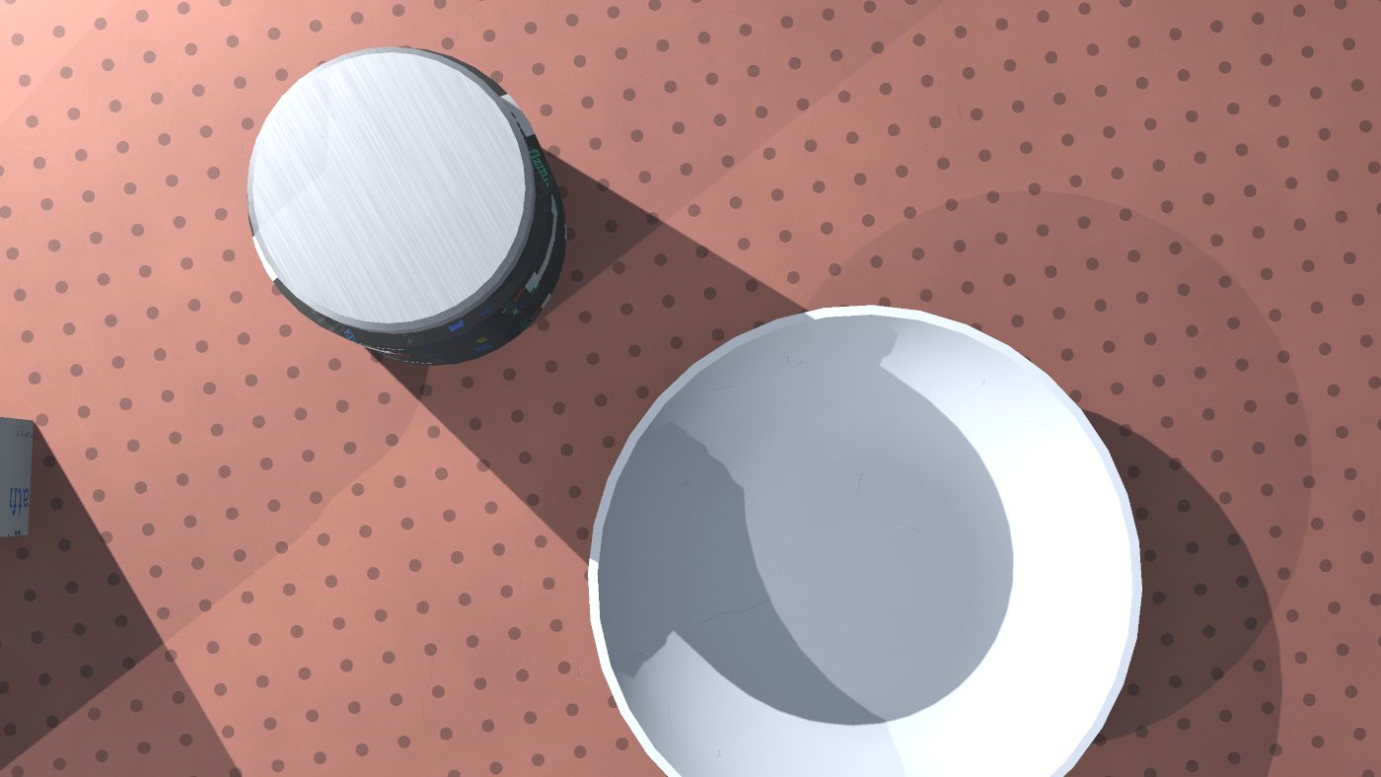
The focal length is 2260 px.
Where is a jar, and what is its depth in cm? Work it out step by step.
Location: (406, 206)
Endpoints: (266, 270), (540, 148)
Apparent size = √((540 − 266)² + (270 − 148)²) = 300 px
Physical size ≈ 8.5 cm
Distance = focal length × physical size ÷ apparent size = 2260 × 8.5 ÷ 300 = 64.0 cm
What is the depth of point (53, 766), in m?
0.74
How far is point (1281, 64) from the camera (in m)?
0.75
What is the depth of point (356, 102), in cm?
62.9
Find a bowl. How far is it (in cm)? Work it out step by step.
Location: (864, 559)
Endpoints: (592, 540), (1138, 540)
Apparent size = 1138 − 592 = 546 px
Physical size ≈ 17.1 cm
Distance = focal length × physical size ÷ apparent size = 2260 × 17.1 ÷ 546 = 70.8 cm
